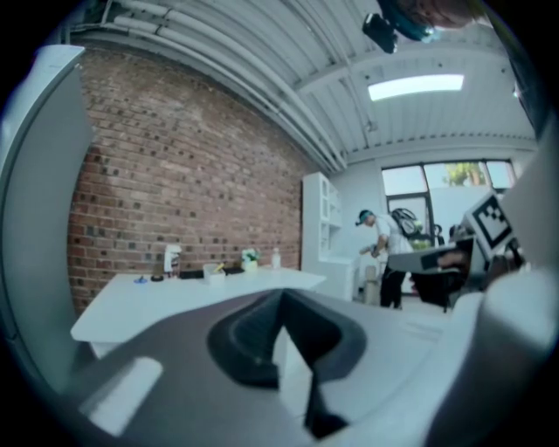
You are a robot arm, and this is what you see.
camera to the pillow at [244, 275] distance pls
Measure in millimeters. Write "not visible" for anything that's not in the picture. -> not visible
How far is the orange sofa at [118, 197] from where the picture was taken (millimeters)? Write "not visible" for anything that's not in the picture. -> not visible
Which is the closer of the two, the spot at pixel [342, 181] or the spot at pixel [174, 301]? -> spot at pixel [174, 301]
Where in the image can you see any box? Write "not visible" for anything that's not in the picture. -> [212, 272]
